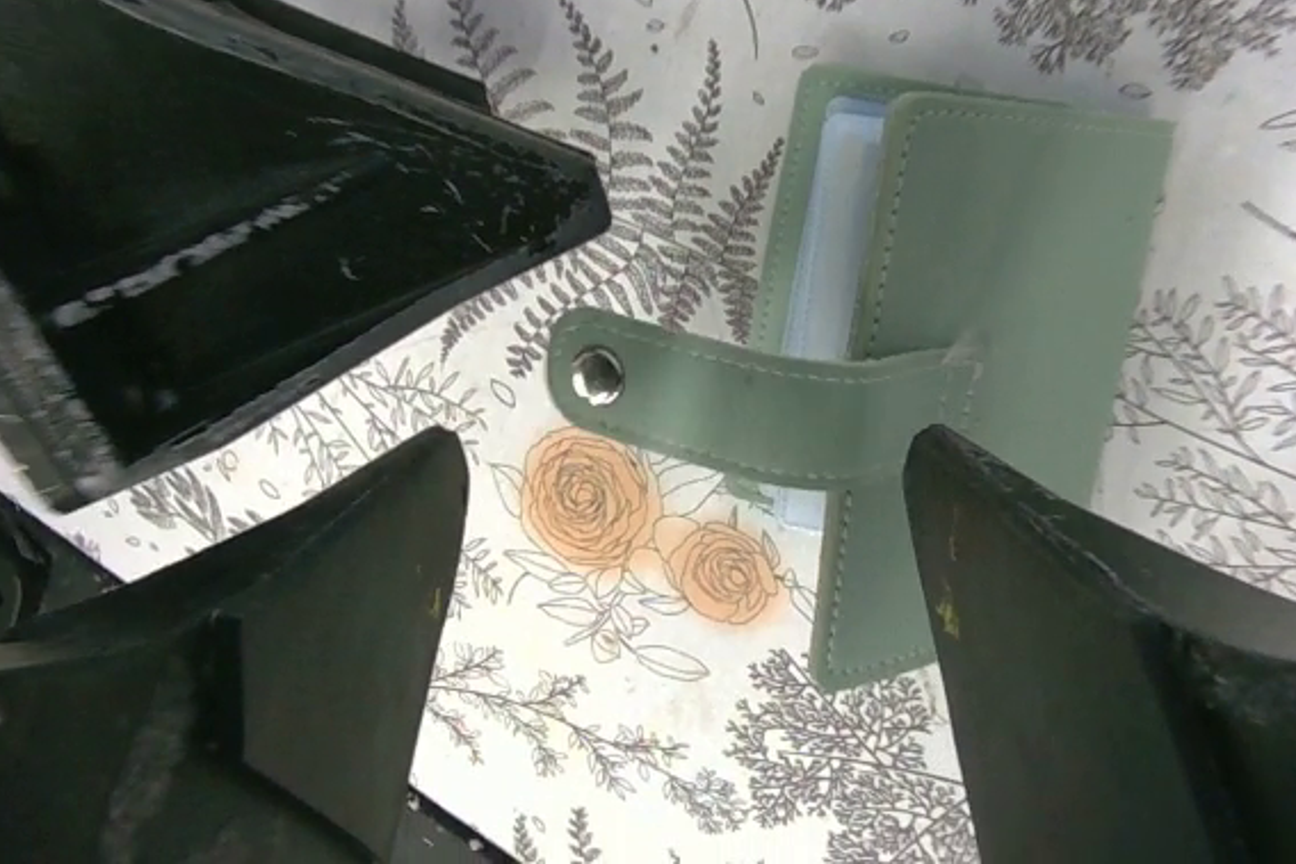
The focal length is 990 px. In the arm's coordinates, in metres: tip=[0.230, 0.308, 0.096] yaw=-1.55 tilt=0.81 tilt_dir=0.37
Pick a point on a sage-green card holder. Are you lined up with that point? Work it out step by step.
Sage-green card holder: at (1018, 185)
Going straight down, the gripper lands at: (684, 449)
Offset right in the image ≈ 0.046 m
Offset up in the image ≈ 0.039 m
Image right, in the arm's axes = (cos(yaw), sin(yaw)) = (cos(-1.55), sin(-1.55)) = (0.021, -1.000)
Image up, in the arm's axes = (-sin(yaw), cos(yaw)) = (1.000, 0.021)
Move = offset right × image right + offset up × image up = 0.046 × (0.021, -1.000) + 0.039 × (1.000, 0.021) = (0.040, -0.045) m
Goal = tip + move = (0.230, 0.308) + (0.040, -0.045) = (0.270, 0.263) m
Length of the move = √(0.040² + (-0.045)²) = 0.060 m
Lined up (within 0.02 m)? 0.060 ≥ 0.02, so no
